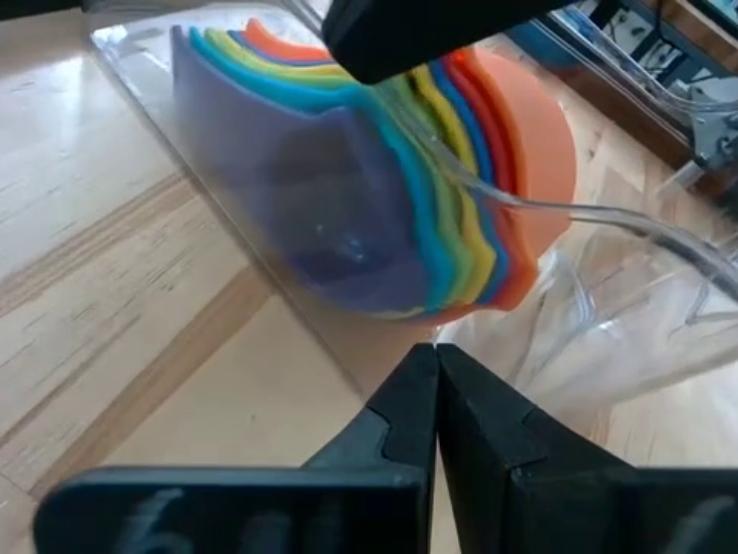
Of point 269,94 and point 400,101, point 400,101 is higher.
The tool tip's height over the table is 5.2 centimeters.
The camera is 13.4 centimeters above the table.
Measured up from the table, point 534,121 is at 8.0 centimeters.
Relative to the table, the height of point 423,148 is 6.6 centimeters.
